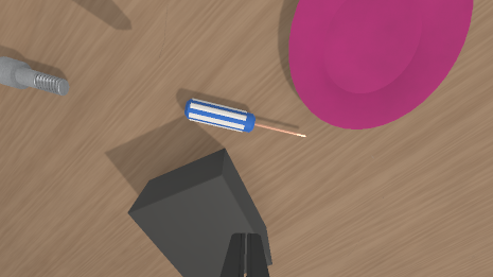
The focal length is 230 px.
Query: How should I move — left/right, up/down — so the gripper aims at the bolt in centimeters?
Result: Left: 19.9 cm, up: 6.3 cm.
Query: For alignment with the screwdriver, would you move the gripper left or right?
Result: Left.
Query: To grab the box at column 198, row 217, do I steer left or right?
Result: Left.
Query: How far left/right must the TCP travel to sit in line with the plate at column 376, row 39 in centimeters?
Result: Right: 11.9 cm.
